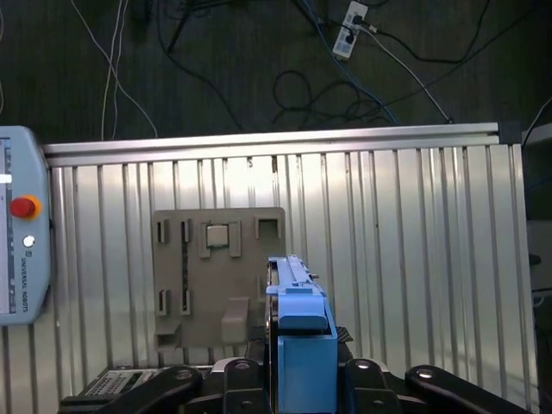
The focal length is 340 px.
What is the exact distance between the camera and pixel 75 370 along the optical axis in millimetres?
537

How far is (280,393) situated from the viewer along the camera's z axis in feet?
0.385

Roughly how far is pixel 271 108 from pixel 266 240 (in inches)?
38.40

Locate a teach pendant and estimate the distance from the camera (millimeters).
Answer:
(21, 228), 504 millimeters

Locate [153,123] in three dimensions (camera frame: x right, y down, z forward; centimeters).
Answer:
(-48.6, -35.3, 138.2)

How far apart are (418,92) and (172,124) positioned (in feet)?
3.382

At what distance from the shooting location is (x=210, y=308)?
536mm

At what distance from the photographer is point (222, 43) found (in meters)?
1.391

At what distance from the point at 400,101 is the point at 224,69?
2.435 feet

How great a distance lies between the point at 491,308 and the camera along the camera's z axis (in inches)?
22.29

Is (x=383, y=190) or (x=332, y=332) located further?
(x=383, y=190)

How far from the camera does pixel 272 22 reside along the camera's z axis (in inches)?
55.10

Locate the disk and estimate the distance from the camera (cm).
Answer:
(297, 320), 12.1 cm

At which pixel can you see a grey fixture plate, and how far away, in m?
(216, 276), 0.539 m

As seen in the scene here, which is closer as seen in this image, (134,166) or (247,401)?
(247,401)

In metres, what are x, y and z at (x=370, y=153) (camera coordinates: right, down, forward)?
(0.160, -0.096, 0.565)

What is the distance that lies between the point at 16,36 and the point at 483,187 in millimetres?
1740

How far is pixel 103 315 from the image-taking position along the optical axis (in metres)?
0.541

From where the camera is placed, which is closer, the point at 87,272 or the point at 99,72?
the point at 87,272

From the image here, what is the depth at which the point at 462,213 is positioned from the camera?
0.568m
